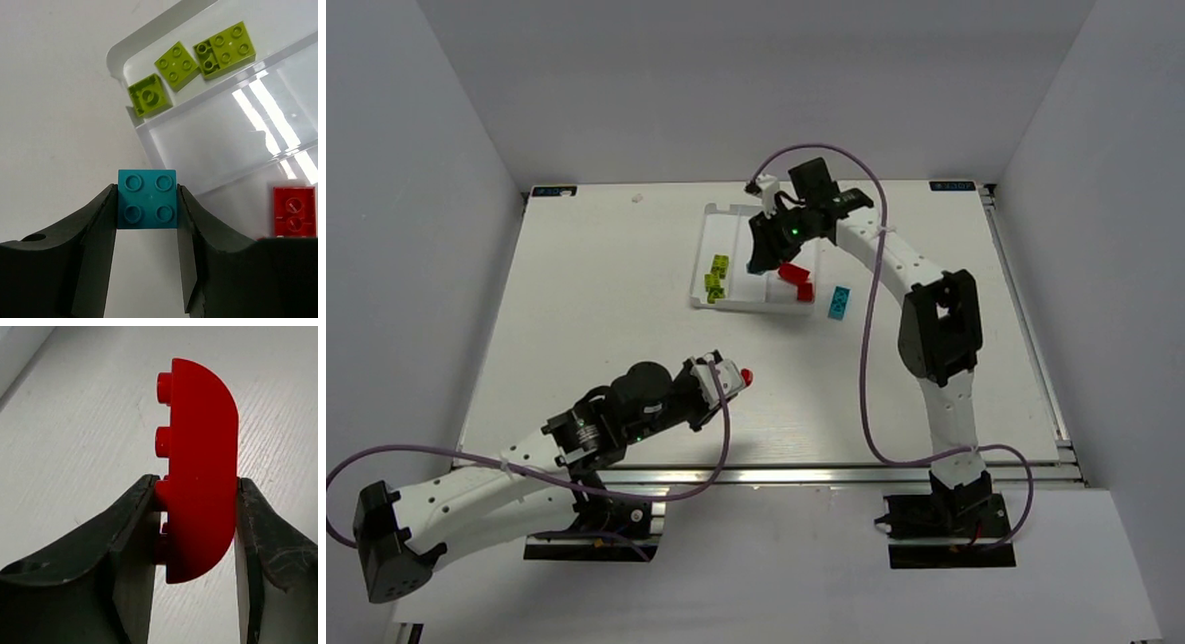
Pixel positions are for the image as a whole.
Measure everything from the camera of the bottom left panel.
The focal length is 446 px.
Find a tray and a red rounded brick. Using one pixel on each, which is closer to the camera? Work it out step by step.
Tray: at (30, 332), depth ≈ 37.0 cm
Red rounded brick: at (197, 467), depth ≈ 12.6 cm
Comparison: 12.6 < 37.0
Closer: red rounded brick
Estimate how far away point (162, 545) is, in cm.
12.7
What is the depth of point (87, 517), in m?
0.332
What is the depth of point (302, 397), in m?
0.323
